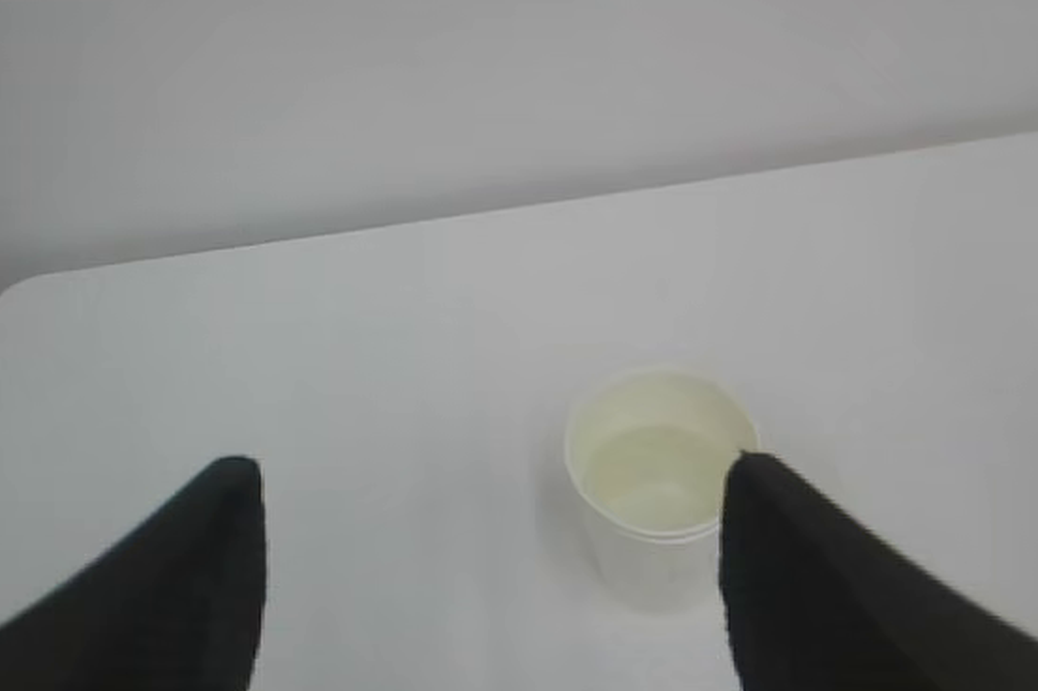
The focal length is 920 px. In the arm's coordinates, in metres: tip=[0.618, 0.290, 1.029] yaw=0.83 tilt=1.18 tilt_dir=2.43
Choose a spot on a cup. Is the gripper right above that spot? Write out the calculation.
Cup: at (661, 481)
Spot straight below the gripper: below the image
Gap right in the image ≈ 0.062 m
Gap up in the image ≈ 0.175 m
Image right, in the arm's axes = (cos(yaw), sin(yaw)) = (cos(0.83), sin(0.83)) = (0.675, 0.738)
Image up, in the arm's axes = (-sin(yaw), cos(yaw)) = (-0.738, 0.675)
Move = gap right × image right + gap up × image up = 0.062 × (0.675, 0.738) + 0.175 × (-0.738, 0.675) = (-0.087, 0.164) m
New position = tip + move = (0.618, 0.290) + (-0.087, 0.164) = (0.531, 0.454) m
Length of the move = √((-0.087)² + 0.164²) = 0.186 m
Lined up (within 0.02 m)? 0.186 ≥ 0.02, so no
